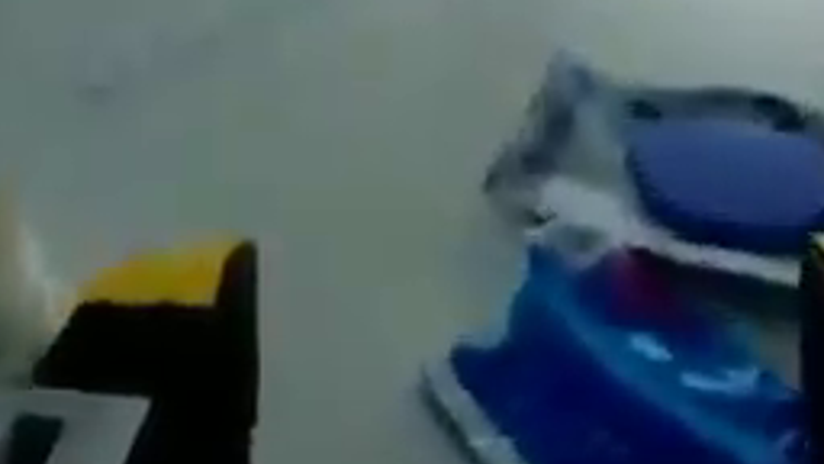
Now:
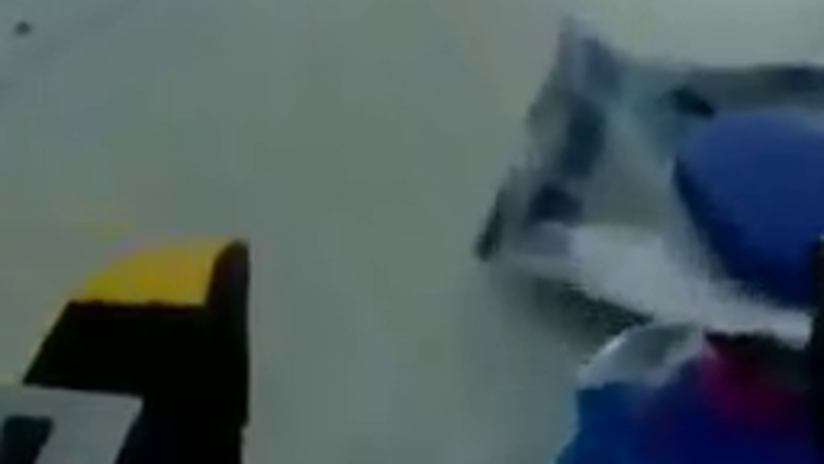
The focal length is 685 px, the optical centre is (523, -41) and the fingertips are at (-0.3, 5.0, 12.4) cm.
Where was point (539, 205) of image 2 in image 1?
[526, 163]
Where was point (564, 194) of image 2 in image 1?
[544, 158]
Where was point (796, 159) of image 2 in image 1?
[722, 153]
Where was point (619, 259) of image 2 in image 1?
[575, 198]
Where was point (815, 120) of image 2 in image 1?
[741, 128]
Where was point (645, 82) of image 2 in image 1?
[612, 94]
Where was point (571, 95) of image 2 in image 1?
[553, 99]
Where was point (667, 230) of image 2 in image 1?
[617, 188]
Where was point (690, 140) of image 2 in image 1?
[640, 134]
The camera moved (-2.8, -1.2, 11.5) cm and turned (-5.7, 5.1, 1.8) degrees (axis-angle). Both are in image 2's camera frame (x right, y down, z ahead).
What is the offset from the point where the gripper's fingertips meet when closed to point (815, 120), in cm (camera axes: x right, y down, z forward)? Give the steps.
Match in image 1: (741, 128)
Lens distortion: too large to triangulate
Depth by eye ≈ 22.5 cm
Right of the camera ≈ 10.5 cm
Down from the camera ≈ 5.8 cm
Offset = (right, down, depth) - fingertips = (10.5, 5.8, 22.5) - (-0.3, 5.0, 12.4) = (10.8, 0.8, 10.1) cm
Would closing now pinch that exact spot? no
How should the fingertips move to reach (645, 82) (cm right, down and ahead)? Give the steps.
Match in image 1: (612, 94)
Lens distortion: small
Without the rotation = (612, 94) rotated by (5.7, -5.1, -1.8) degrees = (553, 22)
Parallax in x = 553 - 645 = -92 px
Pixels from centre = 553 - 523 = 30 px
Depth = (focal length · move right - pixels from centre · move ahead) / parallax = (685 · (-2.8) - 30 · 11.5) / (-92) = (-1918 - 345) / (-92) = -2263 / (-92) = 24.6 cm
Right of the camera = (x - centre x) · depth / focal length = (645 - 523) · 24.6 / 685 = 4.4 cm
Down from the camera = (y - centre y) · depth / focal length = (82 - (-41)) · 24.6 / 685 = 4.4 cm
Offset = (right, down, depth) - fingertips = (4.4, 4.4, 24.6) - (-0.3, 5.0, 12.4) = (4.7, -0.6, 12.2) cm
Would closing now pinch that exact spot? no
